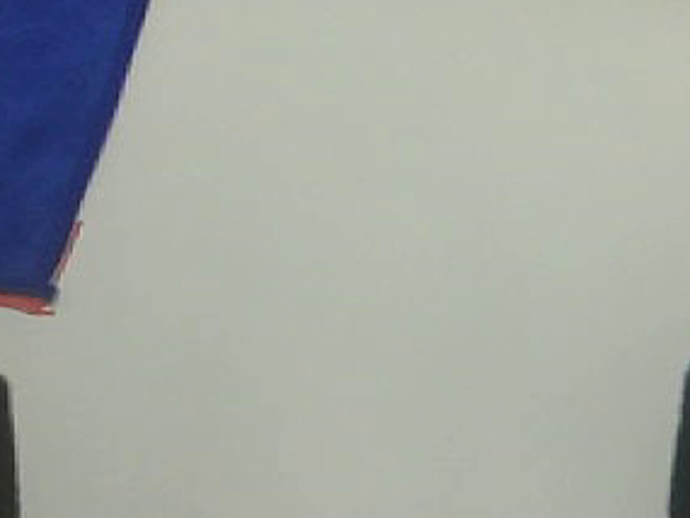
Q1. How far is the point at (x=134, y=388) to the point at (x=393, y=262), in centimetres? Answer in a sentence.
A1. Between the point at (x=134, y=388) and the point at (x=393, y=262), the distance is 8.7 centimetres.

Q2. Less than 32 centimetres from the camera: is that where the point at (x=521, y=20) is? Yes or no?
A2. No

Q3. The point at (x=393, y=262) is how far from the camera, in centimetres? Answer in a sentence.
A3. The point at (x=393, y=262) has a depth from the camera of 37.9 centimetres.

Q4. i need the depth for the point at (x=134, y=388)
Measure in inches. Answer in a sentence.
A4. The estimated depth of the point at (x=134, y=388) from the camera is 14.0 inches.

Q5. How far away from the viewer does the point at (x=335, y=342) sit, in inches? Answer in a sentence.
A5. Along the camera's viewing axis, the point at (x=335, y=342) is 14.4 inches out.

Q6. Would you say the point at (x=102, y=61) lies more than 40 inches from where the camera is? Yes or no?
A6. No

